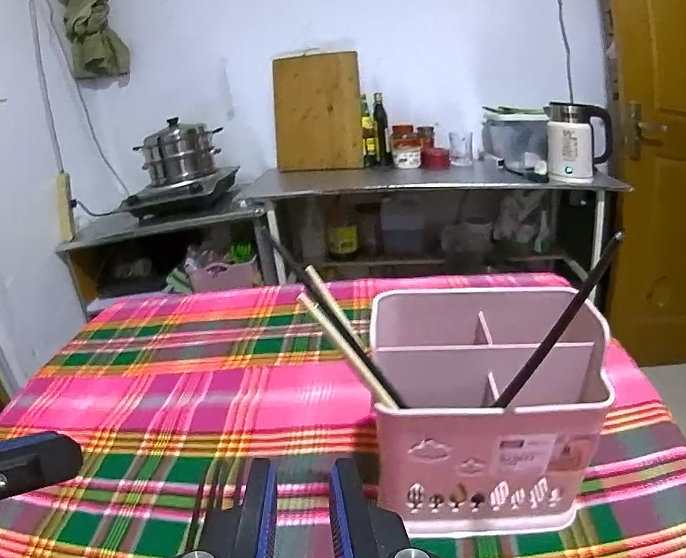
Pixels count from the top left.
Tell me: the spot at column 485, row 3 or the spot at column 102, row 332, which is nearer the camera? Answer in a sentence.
Checking the spot at column 485, row 3 against the spot at column 102, row 332, the one with less depth is the spot at column 102, row 332.
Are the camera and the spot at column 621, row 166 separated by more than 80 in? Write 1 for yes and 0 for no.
0
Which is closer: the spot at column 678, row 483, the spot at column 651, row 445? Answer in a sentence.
Out of the spot at column 678, row 483 and the spot at column 651, row 445, closest to the camera is the spot at column 678, row 483.
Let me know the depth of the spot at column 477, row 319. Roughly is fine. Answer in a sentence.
From the viewpoint of this photo, the spot at column 477, row 319 is 13 in away.
